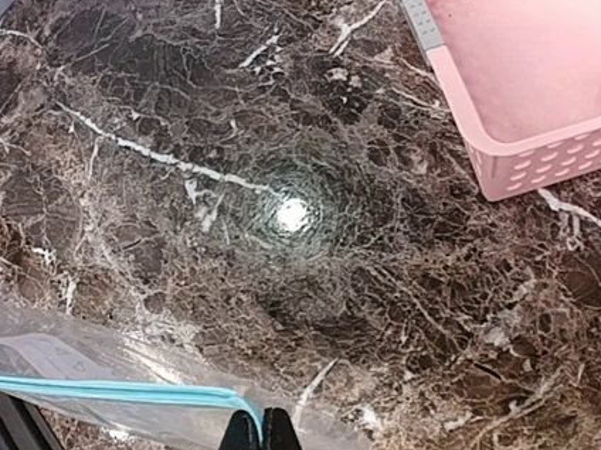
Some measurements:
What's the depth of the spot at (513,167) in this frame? 21.9 centimeters
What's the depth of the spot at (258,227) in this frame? 30.7 centimeters
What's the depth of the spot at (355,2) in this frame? 34.7 centimeters
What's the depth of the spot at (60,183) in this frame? 37.4 centimeters
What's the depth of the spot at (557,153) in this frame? 21.3 centimeters
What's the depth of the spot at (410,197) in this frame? 28.5 centimeters
